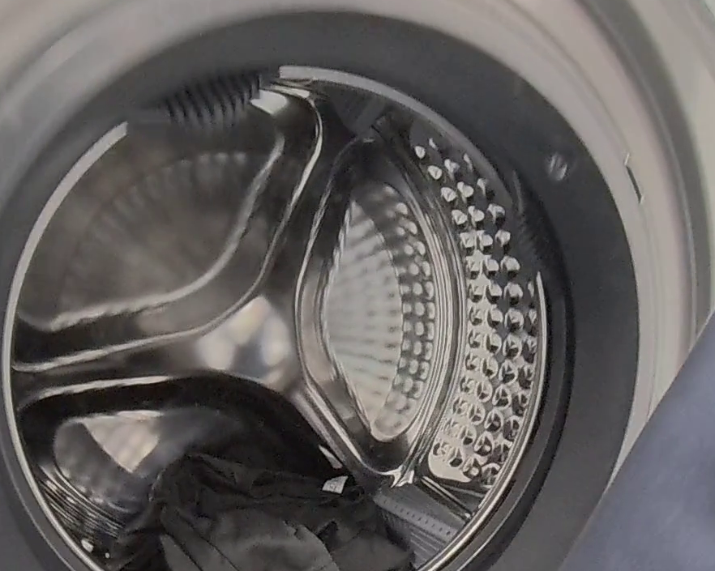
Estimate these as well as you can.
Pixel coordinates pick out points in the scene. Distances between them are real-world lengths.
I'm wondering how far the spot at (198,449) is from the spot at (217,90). approx. 339 millimeters
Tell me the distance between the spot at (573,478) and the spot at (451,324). approx. 279 millimeters
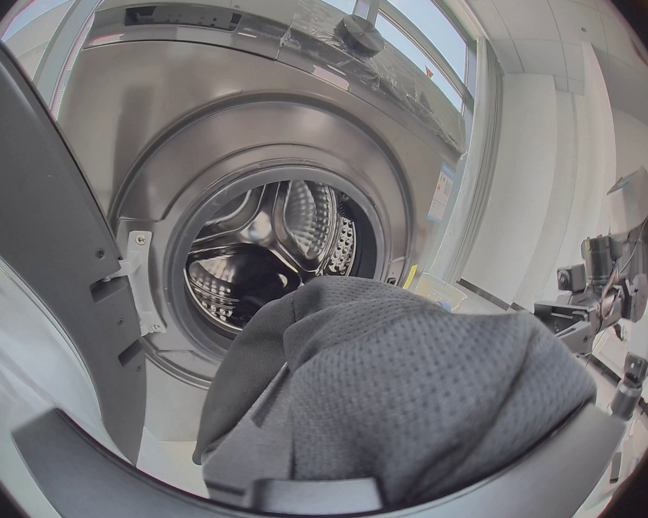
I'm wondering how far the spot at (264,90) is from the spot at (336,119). approx. 85 millimeters
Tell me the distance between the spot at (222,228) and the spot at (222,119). approx. 336 millimeters
